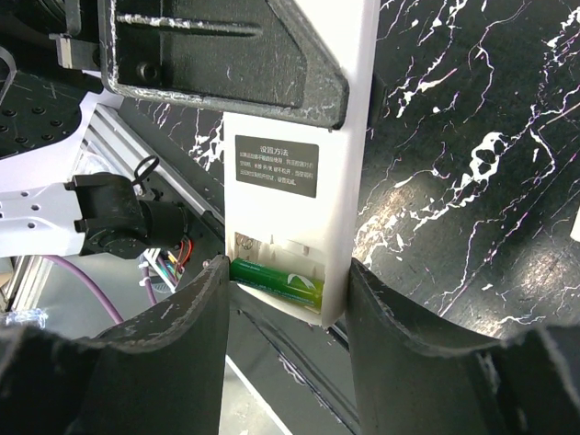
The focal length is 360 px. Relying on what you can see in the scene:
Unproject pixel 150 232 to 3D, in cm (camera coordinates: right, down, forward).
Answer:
(-16.8, 1.8, 43.4)

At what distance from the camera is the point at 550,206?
0.913ft

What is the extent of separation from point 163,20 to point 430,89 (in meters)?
0.29

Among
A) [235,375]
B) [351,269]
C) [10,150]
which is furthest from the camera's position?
[235,375]

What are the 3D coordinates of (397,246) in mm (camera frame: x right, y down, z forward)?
(103, 28, 342)

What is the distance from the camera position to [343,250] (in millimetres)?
122

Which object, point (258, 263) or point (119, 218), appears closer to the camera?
point (258, 263)

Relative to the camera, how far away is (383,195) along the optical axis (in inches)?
13.87

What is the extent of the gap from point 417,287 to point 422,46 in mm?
227

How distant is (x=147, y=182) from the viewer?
537 mm

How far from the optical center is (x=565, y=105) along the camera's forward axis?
0.28m

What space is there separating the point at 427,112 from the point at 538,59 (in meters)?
0.09

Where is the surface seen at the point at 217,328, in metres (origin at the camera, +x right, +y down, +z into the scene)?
(-0.022, 0.033, 0.108)

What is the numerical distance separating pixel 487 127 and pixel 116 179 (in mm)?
377

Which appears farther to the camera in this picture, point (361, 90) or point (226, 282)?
point (226, 282)

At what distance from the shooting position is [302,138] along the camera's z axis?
0.11 m

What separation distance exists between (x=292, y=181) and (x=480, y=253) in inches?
9.76

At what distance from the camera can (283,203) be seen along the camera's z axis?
4.91 inches

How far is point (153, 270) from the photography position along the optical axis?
1.753 feet

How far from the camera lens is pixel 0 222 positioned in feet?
1.04

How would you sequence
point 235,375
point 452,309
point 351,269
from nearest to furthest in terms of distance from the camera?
1. point 351,269
2. point 452,309
3. point 235,375

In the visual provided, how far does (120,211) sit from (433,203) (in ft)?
1.04

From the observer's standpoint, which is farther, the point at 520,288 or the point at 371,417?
the point at 520,288
